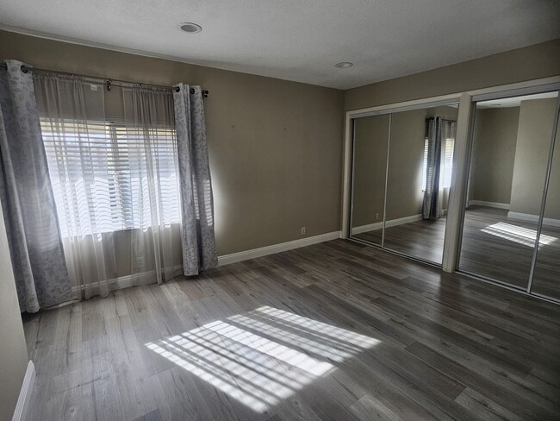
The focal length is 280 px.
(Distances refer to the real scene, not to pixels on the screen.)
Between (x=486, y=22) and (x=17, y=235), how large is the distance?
4.48 meters

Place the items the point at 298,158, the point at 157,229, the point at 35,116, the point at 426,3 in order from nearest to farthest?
the point at 426,3, the point at 35,116, the point at 157,229, the point at 298,158

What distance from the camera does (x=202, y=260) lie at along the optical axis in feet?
12.0

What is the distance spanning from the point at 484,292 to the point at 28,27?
205 inches

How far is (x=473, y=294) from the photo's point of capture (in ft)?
10.1

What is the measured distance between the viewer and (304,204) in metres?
4.70

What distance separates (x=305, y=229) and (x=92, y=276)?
3066 millimetres

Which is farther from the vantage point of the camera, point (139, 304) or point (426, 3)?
point (139, 304)

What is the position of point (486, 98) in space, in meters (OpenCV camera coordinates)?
(2.35, -1.27, 3.17)

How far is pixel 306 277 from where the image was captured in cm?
359

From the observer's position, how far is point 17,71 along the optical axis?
95.0 inches

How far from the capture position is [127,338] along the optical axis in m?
2.38

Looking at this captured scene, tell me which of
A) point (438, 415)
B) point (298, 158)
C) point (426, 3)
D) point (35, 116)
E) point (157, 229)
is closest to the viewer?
point (438, 415)

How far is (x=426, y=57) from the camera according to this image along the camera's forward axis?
3.16 metres

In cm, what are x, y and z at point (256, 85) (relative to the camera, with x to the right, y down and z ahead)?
(-33, -175, 390)

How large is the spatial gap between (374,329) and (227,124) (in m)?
2.96

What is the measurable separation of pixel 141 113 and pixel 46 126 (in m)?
0.86

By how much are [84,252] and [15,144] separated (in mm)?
1176

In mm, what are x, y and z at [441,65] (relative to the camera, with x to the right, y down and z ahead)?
(2020, -1804, 3475)

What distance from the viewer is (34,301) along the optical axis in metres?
2.63

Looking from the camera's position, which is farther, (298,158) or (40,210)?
(298,158)

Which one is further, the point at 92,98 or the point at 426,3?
the point at 92,98

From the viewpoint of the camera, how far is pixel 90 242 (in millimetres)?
2984
